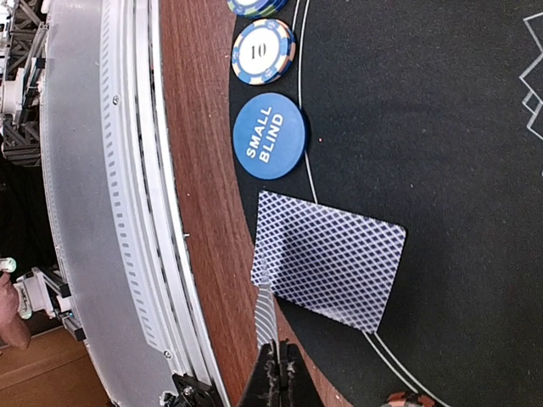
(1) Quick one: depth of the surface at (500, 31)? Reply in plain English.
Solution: Measured from the camera, the surface at (500, 31) is 8.3cm away.
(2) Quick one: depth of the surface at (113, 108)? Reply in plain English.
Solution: Measured from the camera, the surface at (113, 108) is 26.1cm away.
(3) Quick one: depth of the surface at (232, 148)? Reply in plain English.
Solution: Measured from the camera, the surface at (232, 148) is 17.5cm away.
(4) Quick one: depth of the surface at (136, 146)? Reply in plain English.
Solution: Measured from the camera, the surface at (136, 146) is 24.5cm away.
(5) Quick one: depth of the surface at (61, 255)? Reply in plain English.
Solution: Measured from the camera, the surface at (61, 255) is 49.6cm away.
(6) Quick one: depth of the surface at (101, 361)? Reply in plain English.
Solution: Measured from the camera, the surface at (101, 361) is 47.1cm away.
